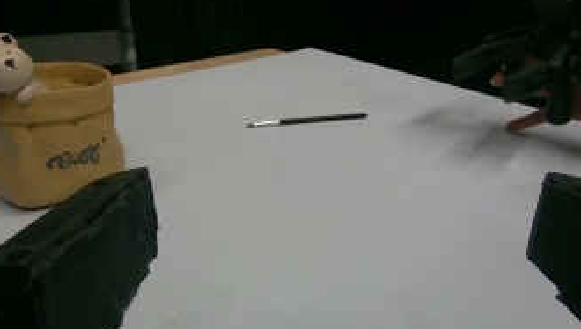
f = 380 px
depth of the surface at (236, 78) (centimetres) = 55
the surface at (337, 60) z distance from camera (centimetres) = 70
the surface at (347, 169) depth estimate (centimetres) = 34
